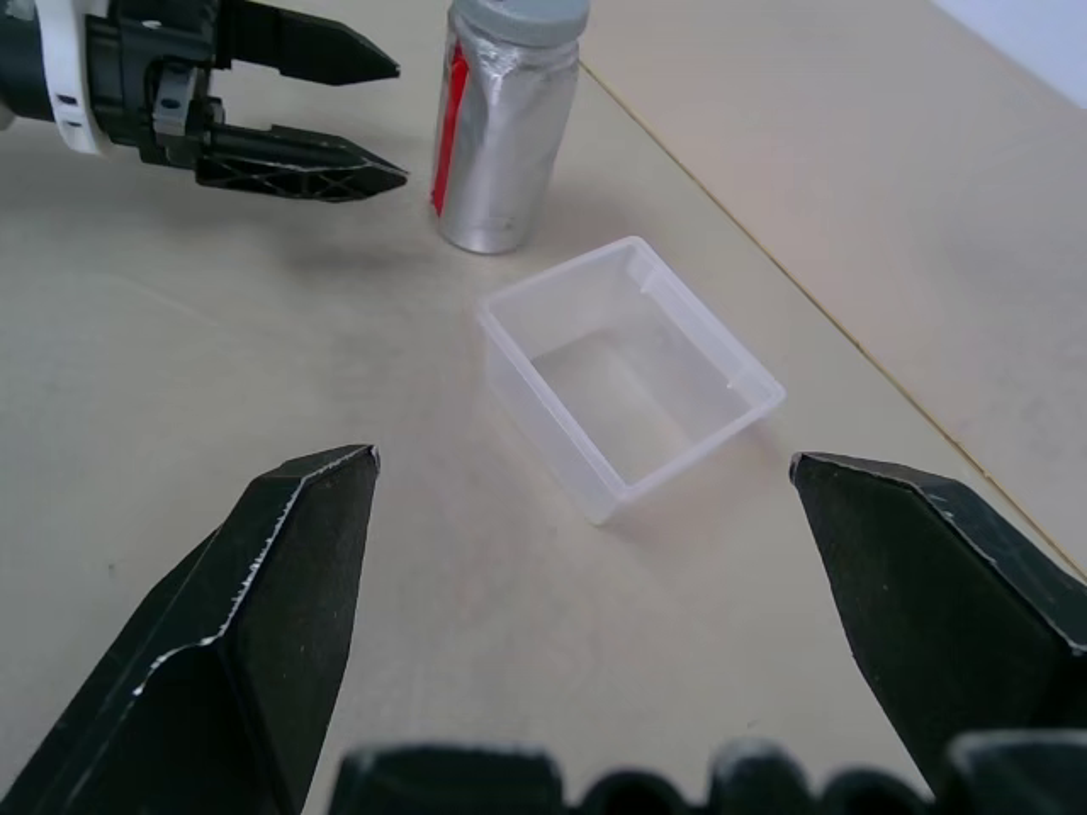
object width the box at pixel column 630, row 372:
8.7 cm
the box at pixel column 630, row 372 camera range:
28.7 cm
